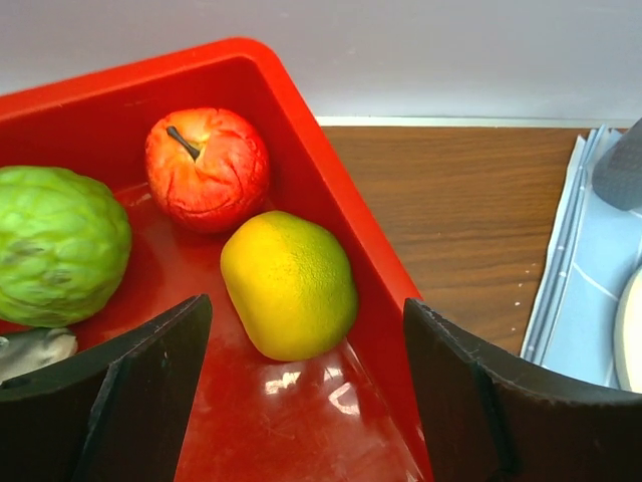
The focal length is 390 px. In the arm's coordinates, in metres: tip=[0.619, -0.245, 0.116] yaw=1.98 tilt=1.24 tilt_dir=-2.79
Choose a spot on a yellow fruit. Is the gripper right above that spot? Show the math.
Yellow fruit: pixel (286, 271)
Spot straight below the gripper: (298, 321)
Offset right in the picture ≈ -0.006 m
Offset up in the picture ≈ 0.020 m
Picture right, in the arm's axes = (cos(yaw), sin(yaw)) = (cos(1.98), sin(1.98)) = (-0.398, 0.917)
Picture up, in the arm's axes = (-sin(yaw), cos(yaw)) = (-0.917, -0.398)
Move = offset right * picture right + offset up * picture up = -0.006 * (-0.398, 0.917) + 0.020 * (-0.917, -0.398) = (-0.016, -0.013) m
Goal = tip + move = (0.619, -0.245) + (-0.016, -0.013) = (0.603, -0.258) m
Distance to move = sqrt((-0.016)^2 + (-0.013)^2) = 0.021 m
Lined up (within 0.02 m)? 0.021 >= 0.02, so no
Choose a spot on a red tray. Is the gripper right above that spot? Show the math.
Red tray: pixel (333, 417)
Spot straight below the gripper: (298, 321)
Offset right in the picture ≈ 0.029 m
Offset up in the picture ≈ -0.040 m
Picture right, in the arm's axes = (cos(yaw), sin(yaw)) = (cos(1.98), sin(1.98)) = (-0.398, 0.917)
Picture up, in the arm's axes = (-sin(yaw), cos(yaw)) = (-0.917, -0.398)
Move = offset right * picture right + offset up * picture up = 0.029 * (-0.398, 0.917) + (-0.040) * (-0.917, -0.398) = (0.025, 0.043) m
Goal = tip + move = (0.619, -0.245) + (0.025, 0.043) = (0.644, -0.202) m
Distance to move = sqrt(0.025^2 + 0.043^2) = 0.050 m
Lined up (within 0.02 m)? 0.050 >= 0.02, so no
